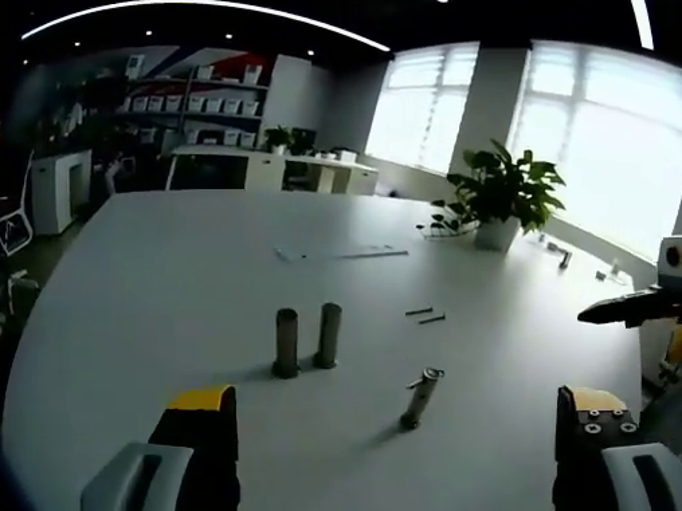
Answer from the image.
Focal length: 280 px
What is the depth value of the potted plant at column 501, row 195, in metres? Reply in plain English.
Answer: The camera is separated from the potted plant at column 501, row 195 by 0.773 m.
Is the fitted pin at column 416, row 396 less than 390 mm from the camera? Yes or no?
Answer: Yes.
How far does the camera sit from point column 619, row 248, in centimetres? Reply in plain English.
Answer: Point column 619, row 248 sits 143.1 cm from the camera.
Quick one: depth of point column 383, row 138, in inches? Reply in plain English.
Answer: From the lens, point column 383, row 138 is about 158.4 in away.
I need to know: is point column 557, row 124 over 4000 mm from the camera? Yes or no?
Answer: No.
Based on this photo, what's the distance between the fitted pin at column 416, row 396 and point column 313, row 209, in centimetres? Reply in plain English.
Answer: From the fitted pin at column 416, row 396 to point column 313, row 209 it is 72.8 cm.
